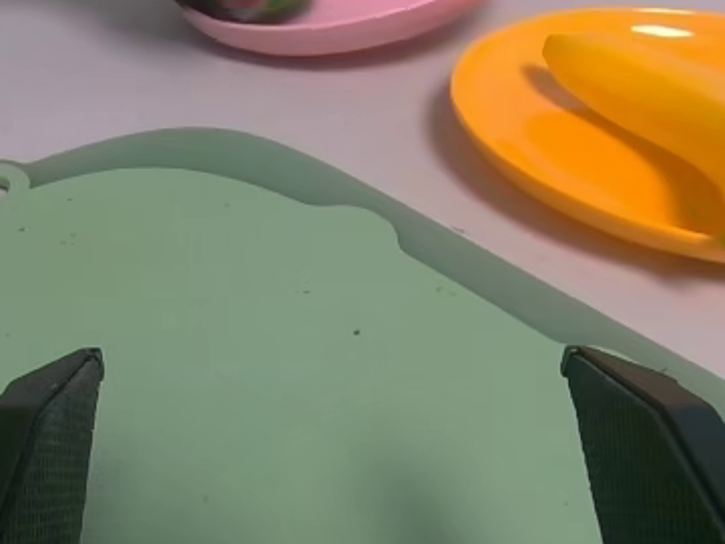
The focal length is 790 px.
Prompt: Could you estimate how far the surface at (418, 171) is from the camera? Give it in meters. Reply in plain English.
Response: Measured from the camera, the surface at (418, 171) is 0.309 m away.

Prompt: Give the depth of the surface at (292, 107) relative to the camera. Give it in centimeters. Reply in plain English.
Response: In camera coordinates, the surface at (292, 107) has a depth of 34.6 cm.

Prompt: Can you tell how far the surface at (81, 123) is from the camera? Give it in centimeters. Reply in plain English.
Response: The z-distance from the camera to the surface at (81, 123) is 32.7 cm.

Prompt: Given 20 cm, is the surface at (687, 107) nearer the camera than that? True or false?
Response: false

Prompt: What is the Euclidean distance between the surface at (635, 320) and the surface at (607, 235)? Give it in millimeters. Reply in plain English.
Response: The distance from the surface at (635, 320) to the surface at (607, 235) is 42 mm.

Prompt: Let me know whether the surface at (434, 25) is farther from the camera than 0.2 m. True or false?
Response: true

